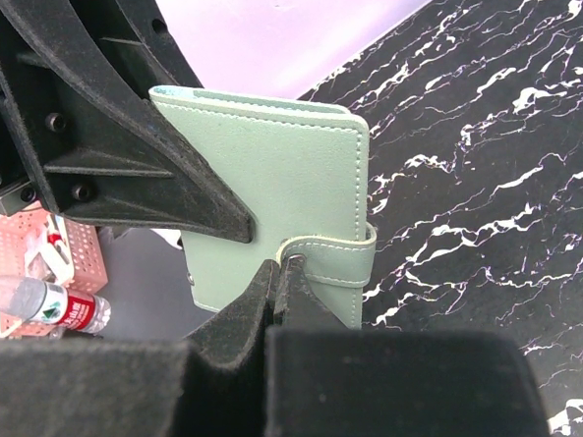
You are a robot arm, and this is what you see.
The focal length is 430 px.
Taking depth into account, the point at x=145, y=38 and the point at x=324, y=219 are nine centimetres apart.
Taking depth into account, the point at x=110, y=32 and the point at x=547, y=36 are fifty-six centimetres apart.
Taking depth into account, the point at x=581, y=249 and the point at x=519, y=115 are eighteen centimetres apart.
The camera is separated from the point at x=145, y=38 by fifteen centimetres.
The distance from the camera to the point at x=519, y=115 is fifty centimetres.
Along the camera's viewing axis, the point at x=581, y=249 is forty-one centimetres out.
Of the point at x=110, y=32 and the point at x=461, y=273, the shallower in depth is the point at x=110, y=32.
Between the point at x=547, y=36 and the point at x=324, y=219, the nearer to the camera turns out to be the point at x=324, y=219.
